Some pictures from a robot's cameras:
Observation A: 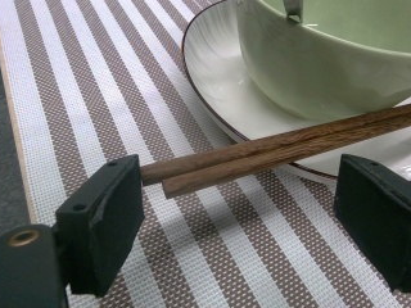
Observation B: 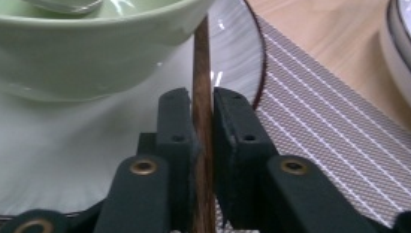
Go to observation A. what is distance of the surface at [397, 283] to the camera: 0.069 metres
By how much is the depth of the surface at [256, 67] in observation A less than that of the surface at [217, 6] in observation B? 0.031 metres
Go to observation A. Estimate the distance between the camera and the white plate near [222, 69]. 0.191 metres
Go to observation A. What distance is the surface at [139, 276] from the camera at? 0.118 metres
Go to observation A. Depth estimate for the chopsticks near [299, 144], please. 0.114 metres
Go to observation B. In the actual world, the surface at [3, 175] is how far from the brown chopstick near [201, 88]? 0.080 metres
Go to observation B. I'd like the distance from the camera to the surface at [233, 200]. 0.077 metres
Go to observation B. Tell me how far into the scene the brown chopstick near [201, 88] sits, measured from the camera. 0.099 metres
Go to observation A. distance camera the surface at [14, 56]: 0.191 metres
